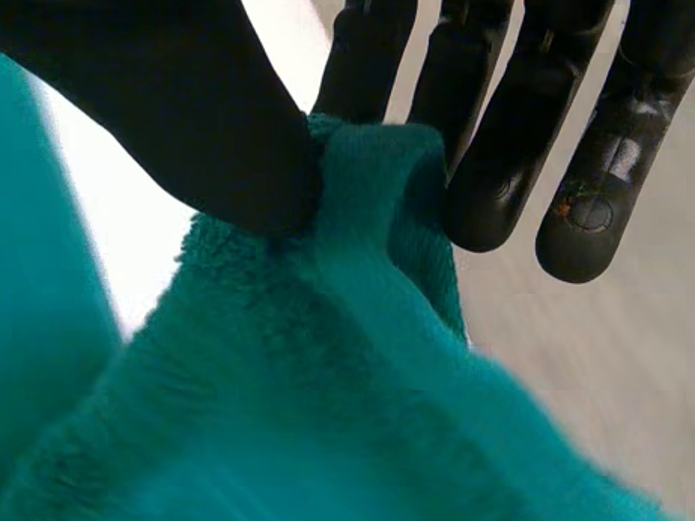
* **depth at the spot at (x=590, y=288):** 55.4 centimeters
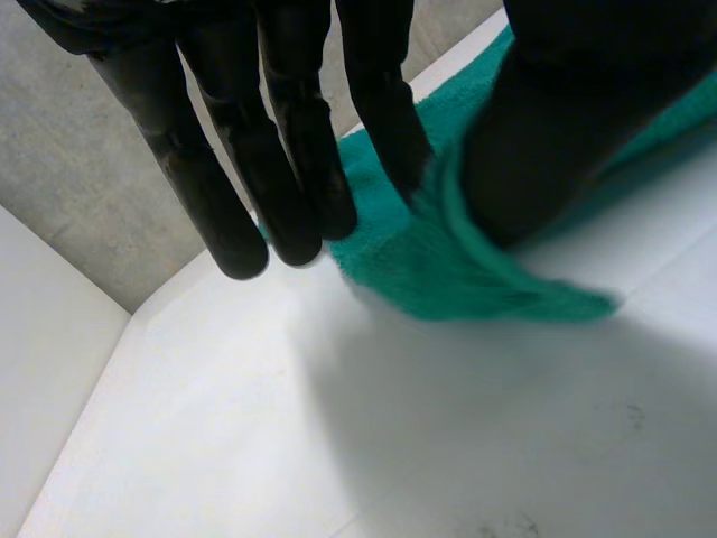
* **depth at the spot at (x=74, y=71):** 51.7 centimeters
